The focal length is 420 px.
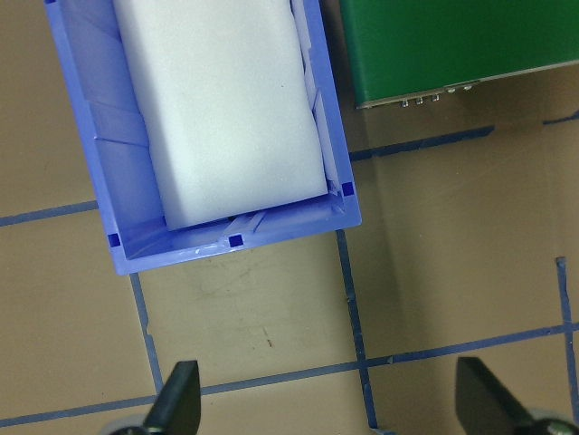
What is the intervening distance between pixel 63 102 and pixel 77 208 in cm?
11.8

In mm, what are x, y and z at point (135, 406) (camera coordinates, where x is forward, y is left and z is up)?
(508, 192, -229)

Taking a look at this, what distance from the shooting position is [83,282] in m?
0.489

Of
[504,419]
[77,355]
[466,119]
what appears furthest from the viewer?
[77,355]

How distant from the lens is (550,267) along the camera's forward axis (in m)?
0.474

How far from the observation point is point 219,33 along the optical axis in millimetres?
414

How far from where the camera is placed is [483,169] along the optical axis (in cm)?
46.2

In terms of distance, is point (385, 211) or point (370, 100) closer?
point (370, 100)

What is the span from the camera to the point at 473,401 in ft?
0.416

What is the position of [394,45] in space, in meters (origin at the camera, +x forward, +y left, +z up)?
(0.379, -0.092, 0.156)

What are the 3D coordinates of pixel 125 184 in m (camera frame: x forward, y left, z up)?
(0.363, 0.146, 0.029)

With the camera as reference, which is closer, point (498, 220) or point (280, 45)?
point (280, 45)

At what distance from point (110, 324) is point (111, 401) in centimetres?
9.7

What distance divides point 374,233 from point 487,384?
1.169ft

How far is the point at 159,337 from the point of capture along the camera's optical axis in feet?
1.627

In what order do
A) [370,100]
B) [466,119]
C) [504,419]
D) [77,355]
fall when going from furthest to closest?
[77,355]
[466,119]
[370,100]
[504,419]

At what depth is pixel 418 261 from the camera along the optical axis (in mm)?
477

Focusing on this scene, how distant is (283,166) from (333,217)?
12.7 cm

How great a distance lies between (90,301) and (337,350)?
0.296 meters

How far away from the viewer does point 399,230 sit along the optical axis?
1.551 ft

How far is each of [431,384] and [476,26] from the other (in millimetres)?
388

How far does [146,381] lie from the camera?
1.653 ft
